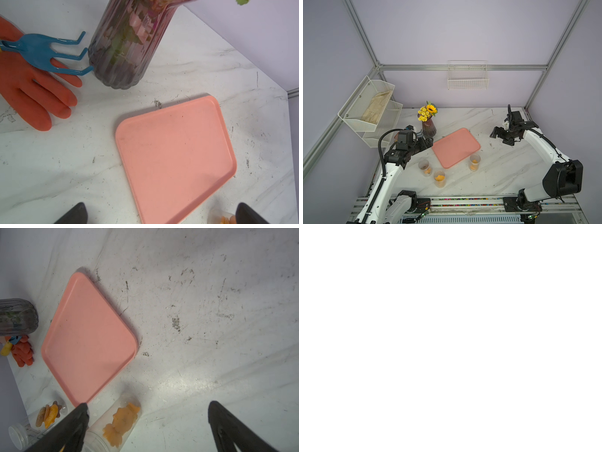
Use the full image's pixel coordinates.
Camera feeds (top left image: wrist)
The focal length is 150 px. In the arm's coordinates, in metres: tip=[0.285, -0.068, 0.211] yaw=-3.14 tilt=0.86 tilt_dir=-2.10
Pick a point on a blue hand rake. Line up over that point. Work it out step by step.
Blue hand rake: at (40, 49)
Where the gripper would land: (106, 183)
Offset right in the picture ≈ -0.118 m
Offset up in the picture ≈ 0.189 m
Picture right, in the arm's axes = (cos(yaw), sin(yaw)) = (cos(-3.14), sin(-3.14)) = (-1.000, -0.002)
Picture up, in the arm's axes = (-sin(yaw), cos(yaw)) = (0.002, -1.000)
Move = offset right × picture right + offset up × picture up = -0.118 × (-1.000, -0.002) + 0.189 × (0.002, -1.000) = (0.118, -0.189) m
Target = tip + move = (0.285, -0.068) + (0.118, -0.189) = (0.403, -0.257) m
Length of the move = √(0.118² + (-0.189)²) = 0.223 m
Lined up already (within 0.02 m)? 0.223 ≥ 0.02, so no
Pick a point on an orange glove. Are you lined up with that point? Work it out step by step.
Orange glove: at (12, 83)
Where the gripper would land: (106, 183)
Offset right in the picture ≈ -0.137 m
Offset up in the picture ≈ 0.128 m
Picture right, in the arm's axes = (cos(yaw), sin(yaw)) = (cos(-3.14), sin(-3.14)) = (-1.000, -0.002)
Picture up, in the arm's axes = (-sin(yaw), cos(yaw)) = (0.002, -1.000)
Move = offset right × picture right + offset up × picture up = -0.137 × (-1.000, -0.002) + 0.128 × (0.002, -1.000) = (0.137, -0.128) m
Target = tip + move = (0.285, -0.068) + (0.137, -0.128) = (0.422, -0.196) m
Length of the move = √(0.137² + (-0.128)²) = 0.187 m
Lined up (within 0.02 m)? 0.187 ≥ 0.02, so no
